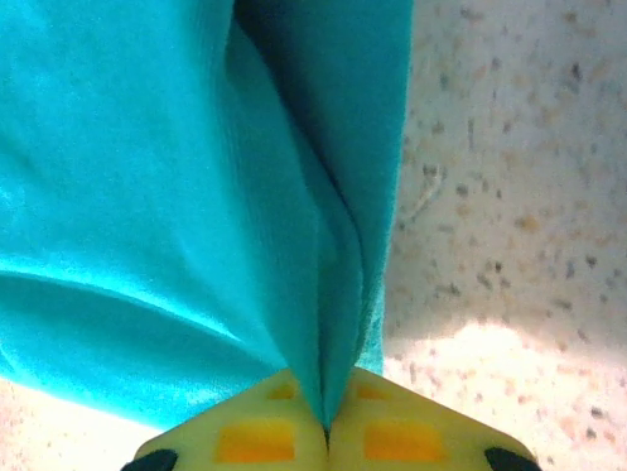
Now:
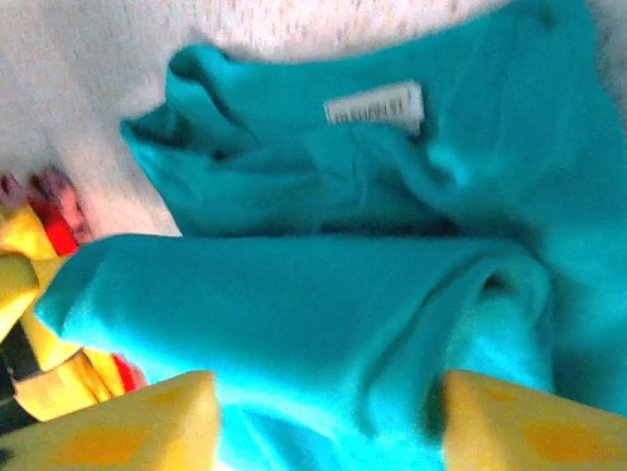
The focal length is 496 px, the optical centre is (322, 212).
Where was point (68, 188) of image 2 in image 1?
out of view
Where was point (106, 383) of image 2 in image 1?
out of view
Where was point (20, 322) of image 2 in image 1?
out of view
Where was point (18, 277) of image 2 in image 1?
out of view
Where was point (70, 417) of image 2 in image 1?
on the gripper
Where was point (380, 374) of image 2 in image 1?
moved
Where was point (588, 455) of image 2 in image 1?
on the gripper
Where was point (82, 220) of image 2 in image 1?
out of view
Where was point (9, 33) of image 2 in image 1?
out of view
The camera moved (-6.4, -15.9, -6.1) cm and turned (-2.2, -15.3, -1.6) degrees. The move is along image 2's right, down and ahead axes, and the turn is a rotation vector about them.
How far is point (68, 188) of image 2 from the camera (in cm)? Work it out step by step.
Same point in image 1: out of view, so can't triangulate
Depth ~ 40.6 cm
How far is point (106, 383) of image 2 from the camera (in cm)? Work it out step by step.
Same point in image 1: out of view, so can't triangulate
Depth ~ 41.3 cm
